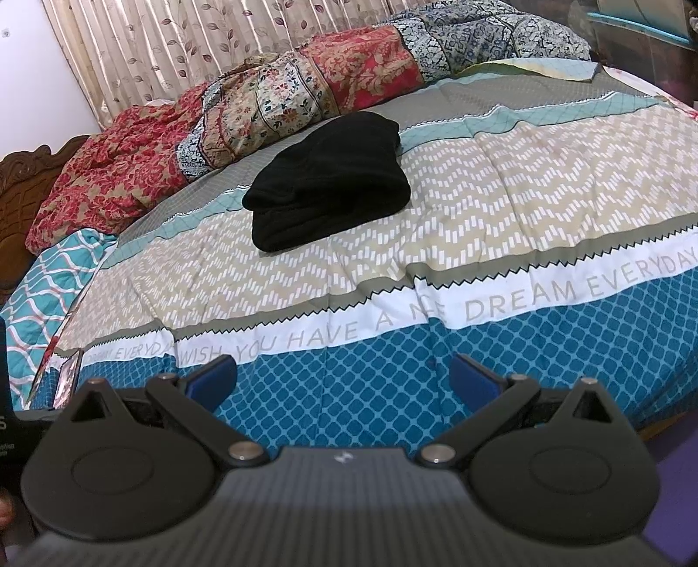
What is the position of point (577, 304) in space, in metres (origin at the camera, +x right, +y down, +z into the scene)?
(0.170, 0.017, 0.190)

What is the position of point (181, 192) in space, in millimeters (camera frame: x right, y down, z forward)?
(-399, -219, 719)

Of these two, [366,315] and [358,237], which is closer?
[366,315]

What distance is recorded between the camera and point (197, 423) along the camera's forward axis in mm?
63

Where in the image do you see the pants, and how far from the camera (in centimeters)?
(331, 183), 35.2 centimeters

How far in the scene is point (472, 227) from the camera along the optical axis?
28.2cm

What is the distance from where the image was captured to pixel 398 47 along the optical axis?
613 millimetres

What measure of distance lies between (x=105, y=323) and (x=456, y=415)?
538 mm

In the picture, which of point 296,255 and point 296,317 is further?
point 296,255

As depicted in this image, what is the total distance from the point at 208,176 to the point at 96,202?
16.63 inches

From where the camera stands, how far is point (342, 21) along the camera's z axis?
3.337 ft

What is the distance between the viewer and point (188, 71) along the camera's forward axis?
1.087m

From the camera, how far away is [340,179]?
1.138 feet

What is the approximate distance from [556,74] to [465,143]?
0.395 m

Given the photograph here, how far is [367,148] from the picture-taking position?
0.359 meters

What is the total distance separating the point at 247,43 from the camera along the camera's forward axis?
3.385 ft

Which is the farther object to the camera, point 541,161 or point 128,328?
point 128,328

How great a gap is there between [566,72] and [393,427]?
2.505 feet
